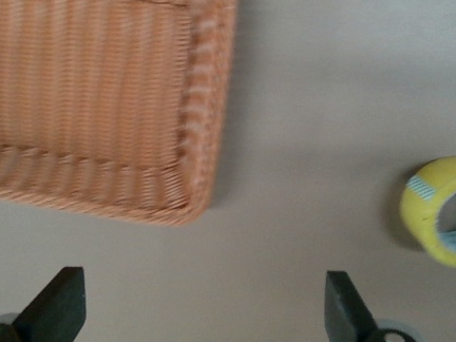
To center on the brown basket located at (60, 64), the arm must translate left.
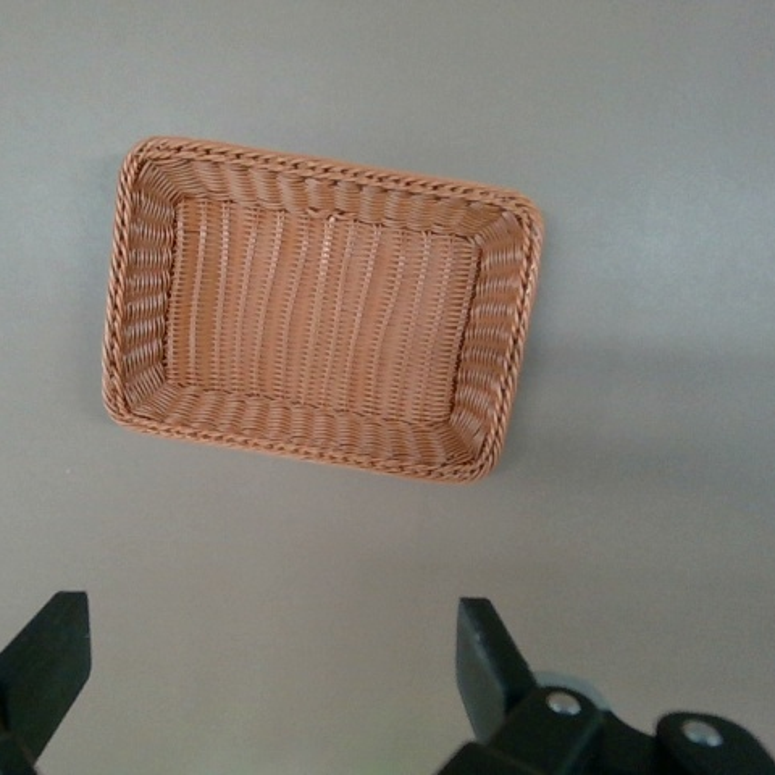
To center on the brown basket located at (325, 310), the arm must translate right.
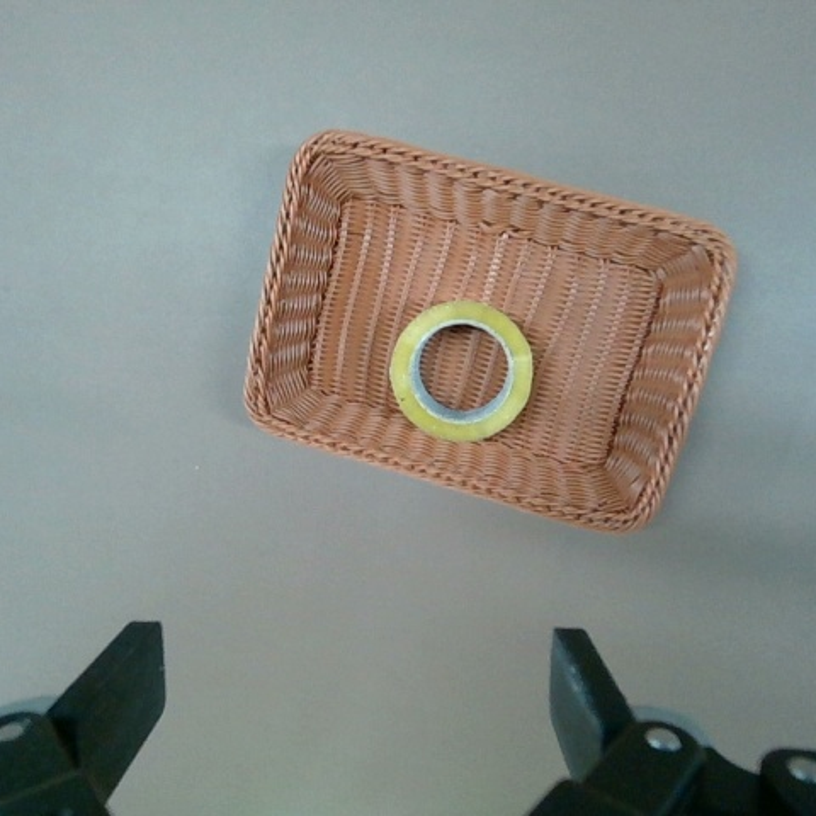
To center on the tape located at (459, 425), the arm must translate right.
